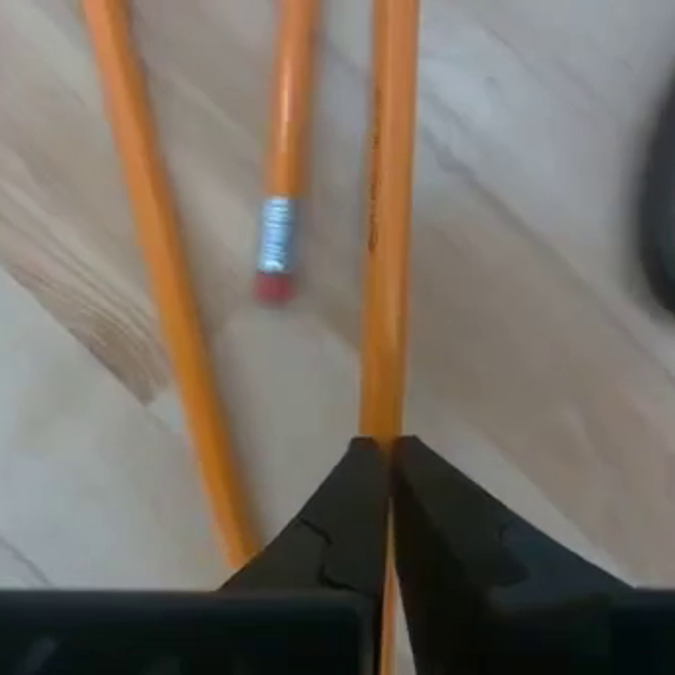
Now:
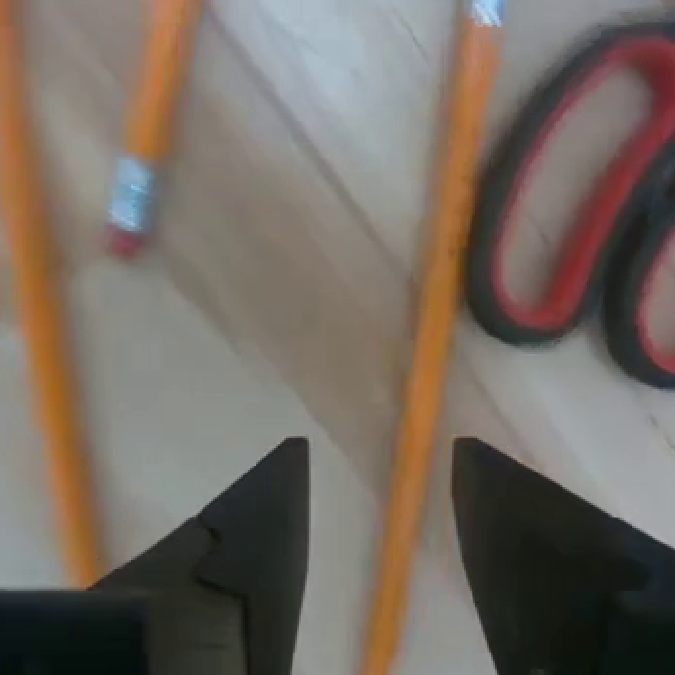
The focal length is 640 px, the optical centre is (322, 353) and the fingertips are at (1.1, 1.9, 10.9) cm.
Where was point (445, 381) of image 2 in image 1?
[639, 393]
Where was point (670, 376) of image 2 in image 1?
out of view
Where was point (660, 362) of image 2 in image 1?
out of view
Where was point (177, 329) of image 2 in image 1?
[335, 372]
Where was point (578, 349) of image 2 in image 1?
out of view
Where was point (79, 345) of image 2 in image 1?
[238, 402]
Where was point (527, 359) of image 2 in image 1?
out of view
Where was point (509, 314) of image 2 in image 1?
out of view
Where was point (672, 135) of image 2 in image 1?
out of view
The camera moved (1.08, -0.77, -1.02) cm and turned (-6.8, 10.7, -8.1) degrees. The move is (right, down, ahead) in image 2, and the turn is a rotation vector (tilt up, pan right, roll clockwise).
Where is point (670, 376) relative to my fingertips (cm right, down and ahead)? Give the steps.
Match in image 1: out of view, so can't triangulate
Estimated depth ≈ 14.4 cm
Right of the camera = (x - centre x) * depth / focal length = (670 - 322) * 14.4 / 640 = 7.8 cm
Down from the camera = (y - centre y) * depth / focal length = (376 - 353) * 14.4 / 640 = 0.5 cm
Offset = (right, down, depth) - fingertips = (7.8, 0.5, 14.4) - (1.1, 1.9, 10.9) = (6.7, -1.4, 3.5) cm
Between the fingers? no
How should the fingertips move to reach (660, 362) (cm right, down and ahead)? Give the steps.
Match in image 1: out of view, so can't triangulate
Estimated depth ≈ 14.3 cm
Right of the camera = (x - centre x) * depth / focal length = (660 - 322) * 14.3 / 640 = 7.6 cm
Down from the camera = (y - centre y) * depth / focal length = (362 - 353) * 14.3 / 640 = 0.2 cm
Offset = (right, down, depth) - fingertips = (7.6, 0.2, 14.3) - (1.1, 1.9, 10.9) = (6.5, -1.7, 3.4) cm
Between the fingers? no
